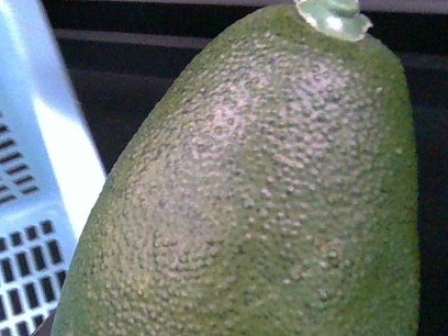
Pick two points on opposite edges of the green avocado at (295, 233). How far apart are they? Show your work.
Physical size ≈ 5.1 cm
Opposite edges: (81, 233), (416, 233)
Size in the image = 416 − 81 = 335 px
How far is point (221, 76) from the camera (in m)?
0.065
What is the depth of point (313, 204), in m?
0.058
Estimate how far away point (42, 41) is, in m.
0.194
